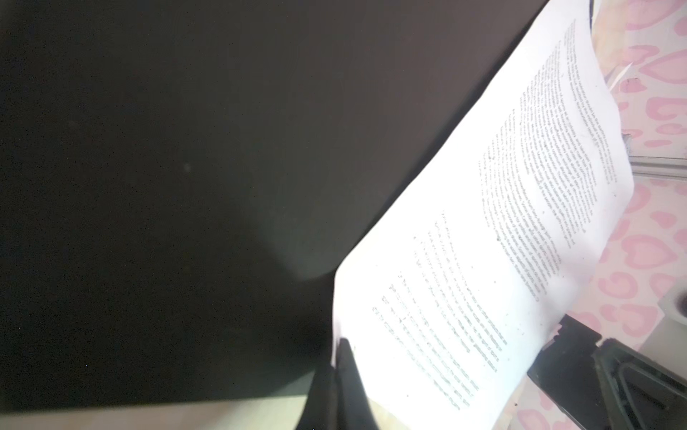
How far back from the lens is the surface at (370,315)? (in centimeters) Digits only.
10.5
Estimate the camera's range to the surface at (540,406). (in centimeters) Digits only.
57.5
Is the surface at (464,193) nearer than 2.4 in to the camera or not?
No
